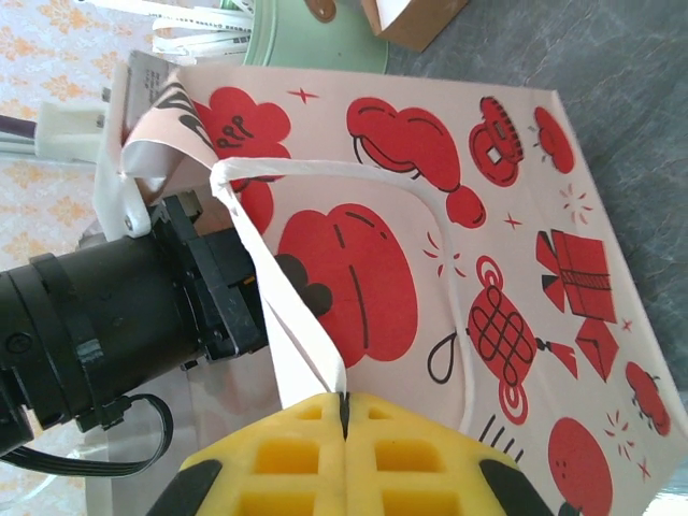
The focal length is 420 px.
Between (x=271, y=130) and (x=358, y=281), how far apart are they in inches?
2.41

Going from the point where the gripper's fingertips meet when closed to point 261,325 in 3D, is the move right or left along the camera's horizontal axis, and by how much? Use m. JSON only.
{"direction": "left", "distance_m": 0.030}

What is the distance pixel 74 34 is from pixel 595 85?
65.4 centimetres

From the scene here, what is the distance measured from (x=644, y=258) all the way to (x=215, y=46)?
17.15 inches

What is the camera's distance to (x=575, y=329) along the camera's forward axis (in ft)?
0.68

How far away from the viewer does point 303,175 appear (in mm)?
145

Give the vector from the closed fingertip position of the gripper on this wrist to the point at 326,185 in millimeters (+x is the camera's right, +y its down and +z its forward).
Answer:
(-8, -59, 55)

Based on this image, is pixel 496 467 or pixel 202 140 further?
pixel 202 140

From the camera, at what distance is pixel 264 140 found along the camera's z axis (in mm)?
146

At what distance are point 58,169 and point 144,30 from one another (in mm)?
336

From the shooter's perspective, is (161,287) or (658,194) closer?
(161,287)

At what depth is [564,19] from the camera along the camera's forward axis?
303 millimetres

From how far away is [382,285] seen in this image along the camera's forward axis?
0.484 ft

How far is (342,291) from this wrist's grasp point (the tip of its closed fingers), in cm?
5.1

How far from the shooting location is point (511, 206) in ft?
0.67

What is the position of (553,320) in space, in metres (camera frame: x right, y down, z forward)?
(0.097, 0.032, 0.199)

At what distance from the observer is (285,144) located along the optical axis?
14.8 centimetres

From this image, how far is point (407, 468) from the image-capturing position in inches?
2.78

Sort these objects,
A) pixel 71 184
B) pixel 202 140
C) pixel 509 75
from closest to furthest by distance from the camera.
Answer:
pixel 202 140
pixel 509 75
pixel 71 184

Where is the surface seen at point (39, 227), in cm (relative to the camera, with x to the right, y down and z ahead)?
(-53.1, -4.7, 71.5)

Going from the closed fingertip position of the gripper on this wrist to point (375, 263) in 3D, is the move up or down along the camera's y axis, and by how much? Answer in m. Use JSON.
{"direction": "up", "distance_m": 0.032}

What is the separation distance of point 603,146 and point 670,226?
67 millimetres

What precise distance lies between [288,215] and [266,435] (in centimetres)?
8.1

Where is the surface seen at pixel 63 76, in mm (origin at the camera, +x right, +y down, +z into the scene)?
(-438, -274, 641)

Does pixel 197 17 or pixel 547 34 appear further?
pixel 197 17

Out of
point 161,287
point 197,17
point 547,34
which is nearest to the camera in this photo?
point 161,287

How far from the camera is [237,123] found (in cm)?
14.5
